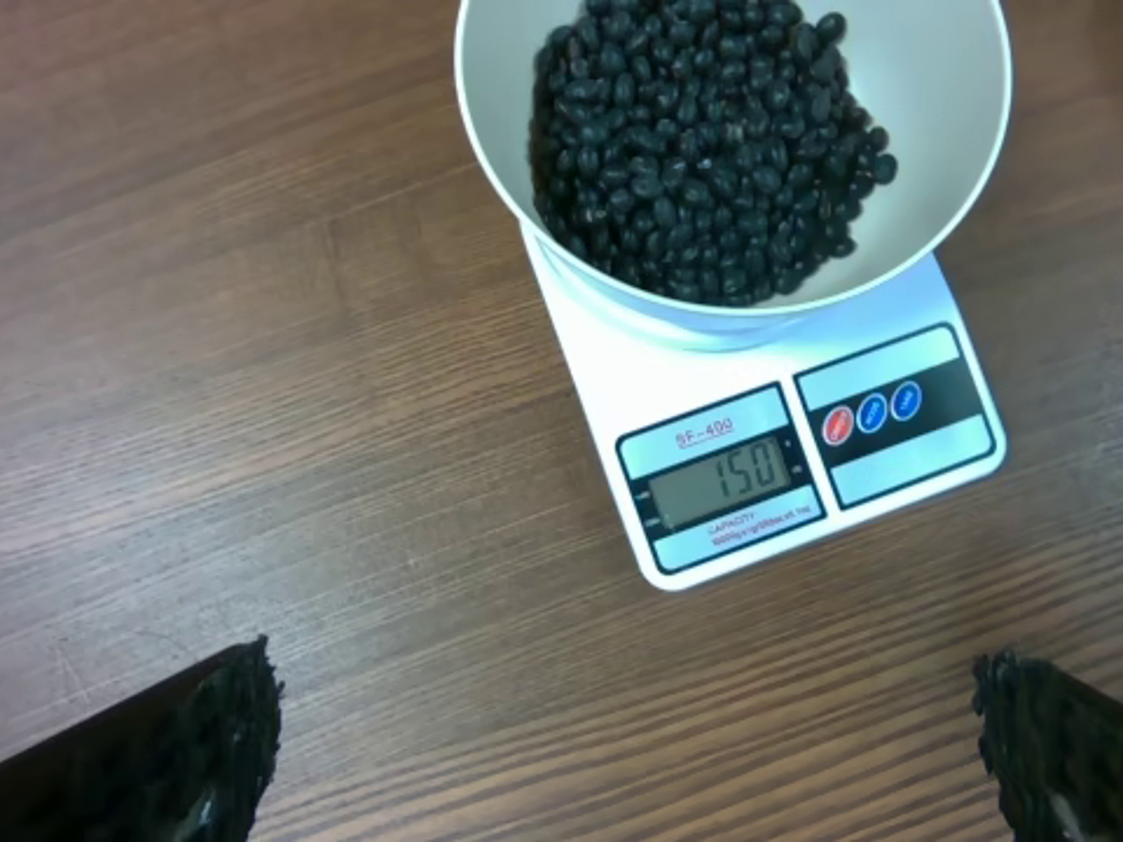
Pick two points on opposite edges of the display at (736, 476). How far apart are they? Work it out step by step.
Real span ≈ 5.0 cm
Edge pixels: (659, 506), (781, 459)
Span in the image = sqrt((781 - 659)^2 + (506 - 459)^2) = 131 px
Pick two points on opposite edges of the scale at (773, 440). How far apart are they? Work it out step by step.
Real span ≈ 15.1 cm
Edge pixels: (587, 418), (949, 290)
Span in the image = sqrt((949 - 587)^2 + (418 - 290)^2) = 384 px
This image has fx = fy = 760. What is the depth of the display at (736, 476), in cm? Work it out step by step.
Distance = focal length * real span / span in the image = 760 * 5.0 / 131 = 29.0 cm
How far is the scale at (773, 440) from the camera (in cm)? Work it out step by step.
Distance = focal length * real span / span in the image = 760 * 15.1 / 384 = 29.9 cm
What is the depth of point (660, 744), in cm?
29.0
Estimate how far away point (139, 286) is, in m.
0.317
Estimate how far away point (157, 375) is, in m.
0.310
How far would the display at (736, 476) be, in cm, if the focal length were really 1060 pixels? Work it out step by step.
Distance = focal length * real span / span in the image = 1060 * 5.0 / 131 = 40.5 cm
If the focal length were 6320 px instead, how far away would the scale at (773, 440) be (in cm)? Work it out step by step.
Distance = focal length * real span / span in the image = 6320 * 15.1 / 384 = 248.5 cm
